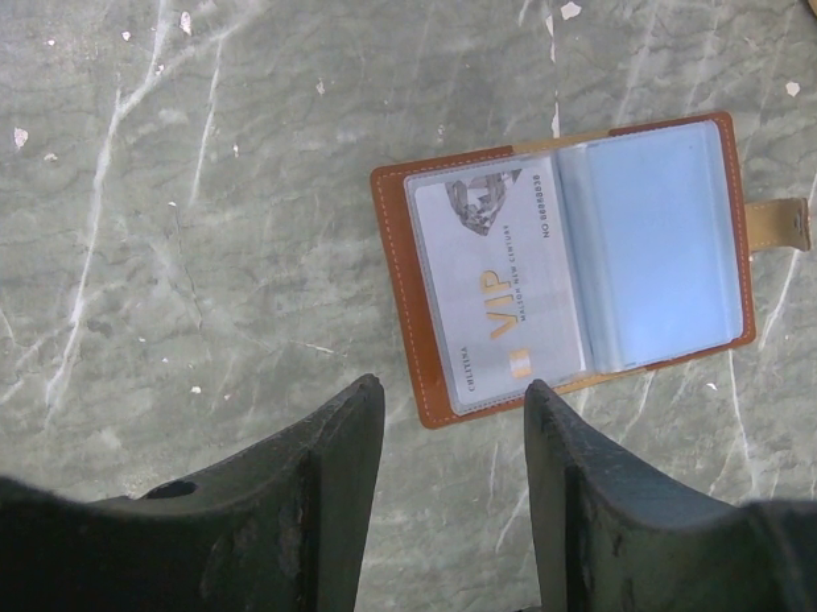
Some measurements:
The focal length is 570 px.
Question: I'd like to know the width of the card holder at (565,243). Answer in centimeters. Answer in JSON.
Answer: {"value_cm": 9.9}

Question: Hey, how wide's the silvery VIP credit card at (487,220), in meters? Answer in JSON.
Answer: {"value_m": 0.058}

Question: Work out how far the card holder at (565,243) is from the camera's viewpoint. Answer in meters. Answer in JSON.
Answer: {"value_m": 0.229}

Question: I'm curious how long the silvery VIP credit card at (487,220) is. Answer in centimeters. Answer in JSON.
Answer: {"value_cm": 9.1}

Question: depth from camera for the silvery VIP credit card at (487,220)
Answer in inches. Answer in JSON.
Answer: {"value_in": 8.7}

